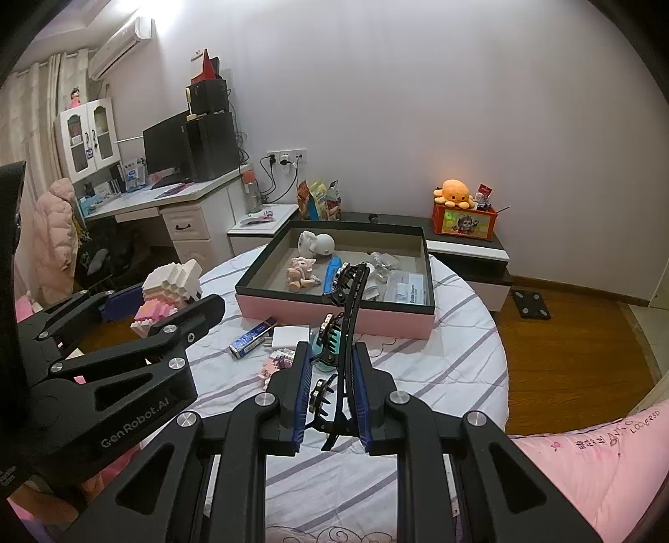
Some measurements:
point (146, 353) depth (from camera) (cm): 8.5
Euclidean the small blue-and-silver carton @ (253, 338)–point (361, 211) (cm): 127.9
